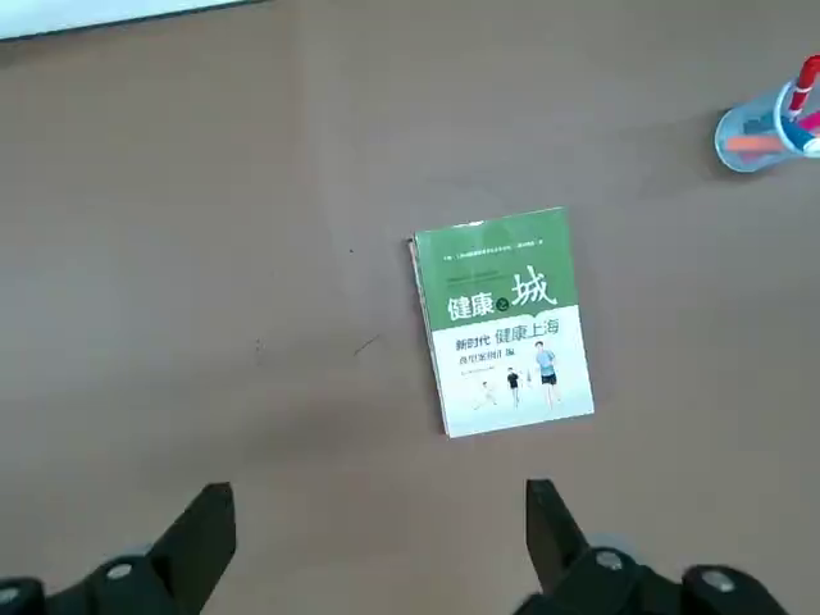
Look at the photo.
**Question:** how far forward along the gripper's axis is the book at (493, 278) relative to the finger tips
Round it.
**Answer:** 41 cm forward.

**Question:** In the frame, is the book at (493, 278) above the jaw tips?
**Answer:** Yes.

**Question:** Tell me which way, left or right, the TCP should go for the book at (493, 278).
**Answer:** For the book at (493, 278), it's right.

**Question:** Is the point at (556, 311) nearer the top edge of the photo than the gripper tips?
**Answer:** Yes.

